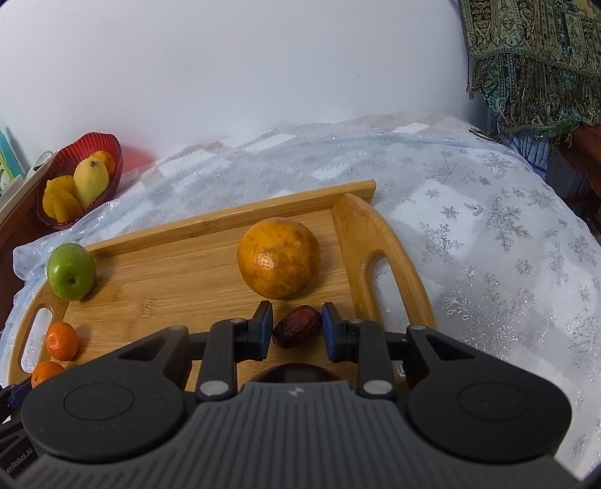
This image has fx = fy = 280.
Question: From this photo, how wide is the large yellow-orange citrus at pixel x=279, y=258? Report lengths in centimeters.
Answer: About 5.2 centimeters.

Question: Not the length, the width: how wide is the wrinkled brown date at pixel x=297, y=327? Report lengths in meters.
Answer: 0.017 meters

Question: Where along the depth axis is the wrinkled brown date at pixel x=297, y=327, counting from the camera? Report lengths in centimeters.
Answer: Roughly 13.4 centimeters.

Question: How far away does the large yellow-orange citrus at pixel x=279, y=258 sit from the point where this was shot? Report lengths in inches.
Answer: I'd estimate 6.4 inches.

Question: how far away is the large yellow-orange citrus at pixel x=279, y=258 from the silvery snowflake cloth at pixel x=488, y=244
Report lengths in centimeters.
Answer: I'd say 17.6 centimeters.

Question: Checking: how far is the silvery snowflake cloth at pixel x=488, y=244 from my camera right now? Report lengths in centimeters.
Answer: 19.7 centimeters, roughly.

